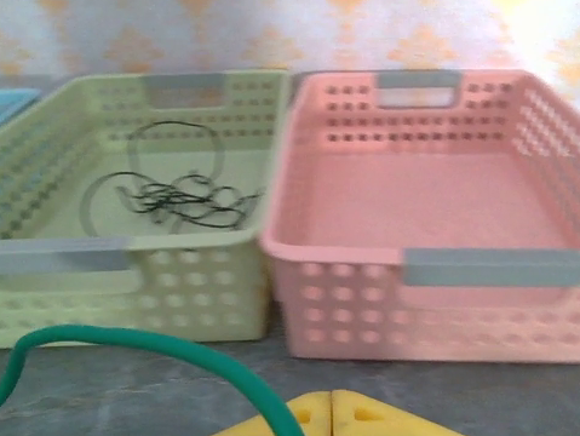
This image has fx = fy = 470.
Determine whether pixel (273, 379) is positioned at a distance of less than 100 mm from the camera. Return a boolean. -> False
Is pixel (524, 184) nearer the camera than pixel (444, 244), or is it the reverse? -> Pixel (444, 244)
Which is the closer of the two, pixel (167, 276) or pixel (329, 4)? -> Pixel (167, 276)
